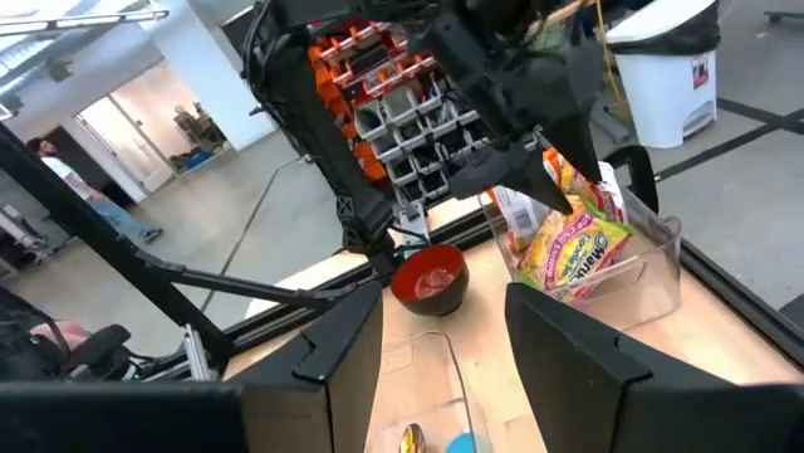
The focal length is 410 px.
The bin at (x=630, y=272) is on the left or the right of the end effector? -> right
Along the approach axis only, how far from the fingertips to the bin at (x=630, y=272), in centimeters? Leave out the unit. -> 25.2
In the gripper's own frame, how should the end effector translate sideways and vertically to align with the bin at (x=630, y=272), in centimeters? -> 20.5 right, 11.9 down
